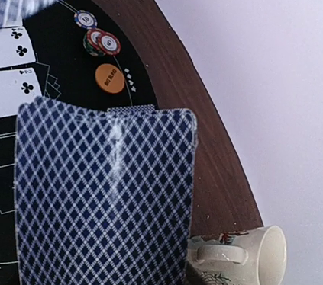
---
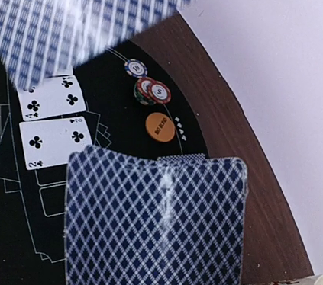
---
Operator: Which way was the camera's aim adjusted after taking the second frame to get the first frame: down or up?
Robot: down
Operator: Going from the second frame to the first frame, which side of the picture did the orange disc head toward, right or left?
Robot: left
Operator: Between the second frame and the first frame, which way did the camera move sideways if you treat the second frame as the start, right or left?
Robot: right
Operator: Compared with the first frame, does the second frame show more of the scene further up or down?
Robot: up
